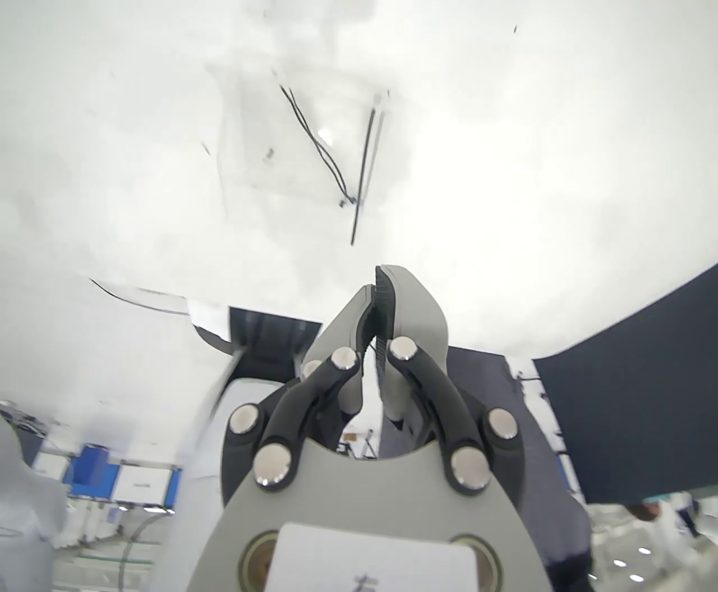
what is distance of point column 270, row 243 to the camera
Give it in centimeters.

~23.9 cm

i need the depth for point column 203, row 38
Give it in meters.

~0.128 m

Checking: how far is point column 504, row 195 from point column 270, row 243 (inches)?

~7.8 in

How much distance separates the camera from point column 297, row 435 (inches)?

~2.5 in

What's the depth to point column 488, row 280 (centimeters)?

~28.4 cm

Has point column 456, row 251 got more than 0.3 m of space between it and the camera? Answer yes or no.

No

